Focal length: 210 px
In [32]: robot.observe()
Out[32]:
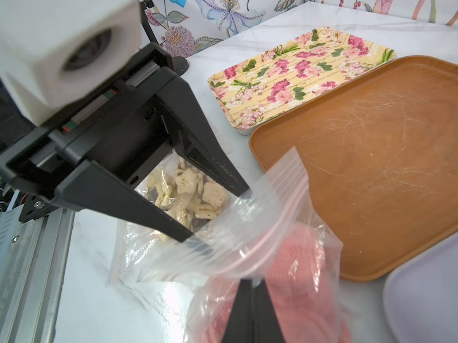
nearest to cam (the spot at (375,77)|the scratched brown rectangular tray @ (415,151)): The scratched brown rectangular tray @ (415,151)
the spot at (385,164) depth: 22 centimeters
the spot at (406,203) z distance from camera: 19 centimeters
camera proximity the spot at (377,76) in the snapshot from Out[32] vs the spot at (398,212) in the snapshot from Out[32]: The spot at (398,212) in the snapshot from Out[32]
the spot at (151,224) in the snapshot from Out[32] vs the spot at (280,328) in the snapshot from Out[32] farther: The spot at (151,224) in the snapshot from Out[32]
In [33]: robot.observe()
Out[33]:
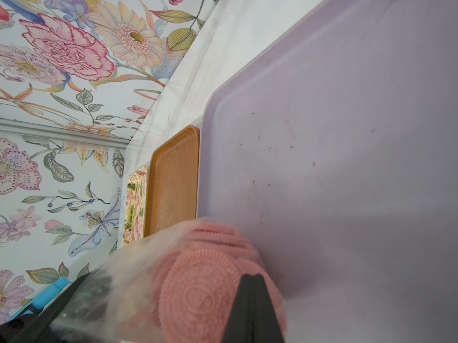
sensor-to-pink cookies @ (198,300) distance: 9 centimeters
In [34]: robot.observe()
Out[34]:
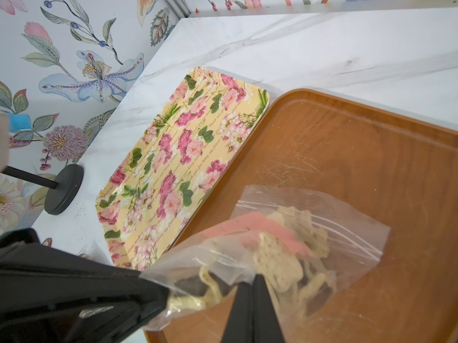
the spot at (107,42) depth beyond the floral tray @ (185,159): 23 centimeters
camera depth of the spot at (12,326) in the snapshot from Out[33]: 15 centimeters
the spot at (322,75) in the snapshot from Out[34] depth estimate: 25 centimeters
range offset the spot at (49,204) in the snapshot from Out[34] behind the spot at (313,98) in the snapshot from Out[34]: 28 centimeters
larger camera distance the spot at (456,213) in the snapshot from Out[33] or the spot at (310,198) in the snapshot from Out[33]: The spot at (310,198) in the snapshot from Out[33]
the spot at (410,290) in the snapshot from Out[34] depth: 13 centimeters
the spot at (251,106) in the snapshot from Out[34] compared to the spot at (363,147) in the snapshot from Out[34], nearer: The spot at (363,147) in the snapshot from Out[34]
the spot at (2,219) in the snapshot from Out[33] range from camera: 68 centimeters
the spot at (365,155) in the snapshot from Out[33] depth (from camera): 9 centimeters
